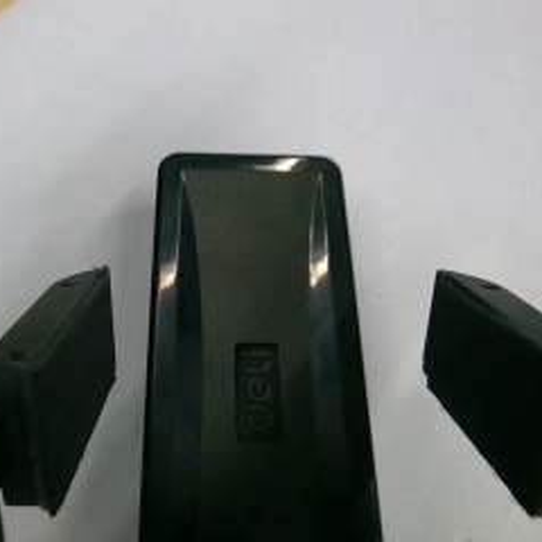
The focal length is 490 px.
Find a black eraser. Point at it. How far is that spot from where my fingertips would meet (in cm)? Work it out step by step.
Where the fingertips would meet: pixel (270, 303), depth ≈ 11.4 cm
Black eraser: pixel (254, 362), depth ≈ 11.2 cm
Ahead = object depth - fingertip depth = 11.2 - 11.4 = -0.2 cm
Right of the fingertips ≈ -0.4 cm
Down from the fingertips ≈ 1.3 cm
Distance = sqrt(ahead^2 + right^2 + down^2) = sqrt((-0.2)^2 + (-0.4)^2 + 1.3^2) = 1.4 cm
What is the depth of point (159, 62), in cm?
18.1
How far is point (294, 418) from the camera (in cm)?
10.8
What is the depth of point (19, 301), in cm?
14.5
